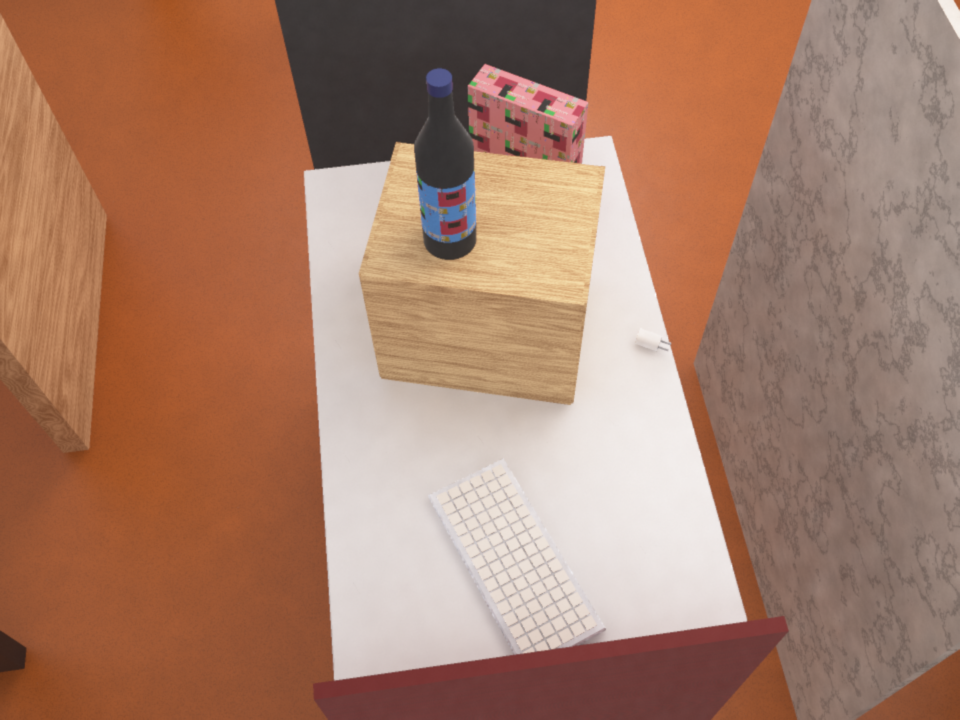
The plug at [650, 340] lies at roughly 1.63m from the camera.
Pixel [490, 555] and pixel [577, 286] sit about 0.41m from each other.
From the lens, the bottle at [445, 175] is about 1.24m away.
Pixel [590, 77] is at a depth of 3.31m.
From the viewpoint of this photo, pixel [55, 136] is 2.66m away.
Between the bottle at [445, 175] and pixel [593, 184], the distance is 0.30m.
